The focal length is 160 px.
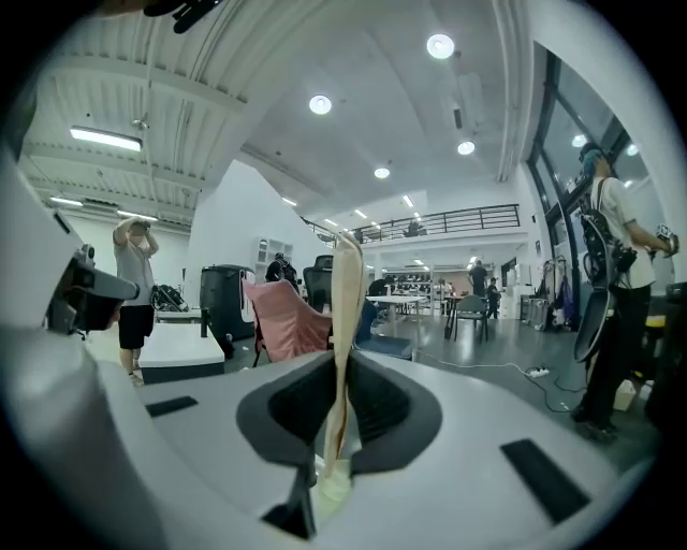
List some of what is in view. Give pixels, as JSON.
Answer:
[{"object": "cream toothbrush", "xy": [347, 289]}]

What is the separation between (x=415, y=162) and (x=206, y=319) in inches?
268.44

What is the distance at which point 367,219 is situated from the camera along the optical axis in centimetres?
770.4

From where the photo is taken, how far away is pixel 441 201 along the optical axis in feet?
16.618

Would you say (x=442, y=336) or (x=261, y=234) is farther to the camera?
(x=261, y=234)

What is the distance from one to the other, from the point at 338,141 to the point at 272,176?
341.5 cm

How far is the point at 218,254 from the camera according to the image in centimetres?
244.6

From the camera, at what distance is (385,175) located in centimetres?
487.7

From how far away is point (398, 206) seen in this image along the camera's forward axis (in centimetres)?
652.3

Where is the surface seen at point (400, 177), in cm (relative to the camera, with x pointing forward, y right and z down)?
(558.2, 229.6, -376.4)

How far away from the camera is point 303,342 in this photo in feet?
3.768

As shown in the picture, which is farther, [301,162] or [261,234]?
[301,162]

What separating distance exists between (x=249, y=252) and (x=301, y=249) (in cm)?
152.7

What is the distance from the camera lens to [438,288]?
5204mm

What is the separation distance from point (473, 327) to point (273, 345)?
4.068 m

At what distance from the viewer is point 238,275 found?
6.623 ft

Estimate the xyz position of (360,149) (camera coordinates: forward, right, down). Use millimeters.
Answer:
(4746, 618, -4265)

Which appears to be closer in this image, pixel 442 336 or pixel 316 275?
pixel 316 275
